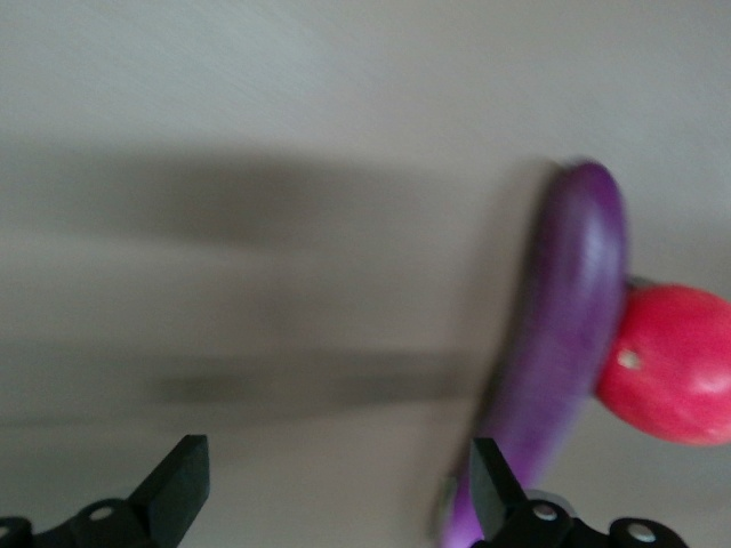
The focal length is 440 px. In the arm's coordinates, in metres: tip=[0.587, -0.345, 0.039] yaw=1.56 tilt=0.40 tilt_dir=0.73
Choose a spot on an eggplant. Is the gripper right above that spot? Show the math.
Eggplant: at (572, 284)
Spot straight below the gripper: (318, 375)
Offset right in the picture: about 0.109 m
Offset up in the picture: about 0.043 m
Picture right, in the arm's axes = (cos(yaw), sin(yaw)) = (cos(1.56), sin(1.56)) = (0.011, 1.000)
Picture up, in the arm's axes = (-sin(yaw), cos(yaw)) = (-1.000, 0.011)
Move = offset right * picture right + offset up * picture up = 0.109 * (0.011, 1.000) + 0.043 * (-1.000, 0.011) = (-0.042, 0.109) m
New position = tip + move = (0.587, -0.345) + (-0.042, 0.109) = (0.545, -0.236) m
Length of the move = sqrt((-0.042)^2 + 0.109^2) = 0.117 m
Lined up (within 0.02 m)? 0.117 >= 0.02, so no
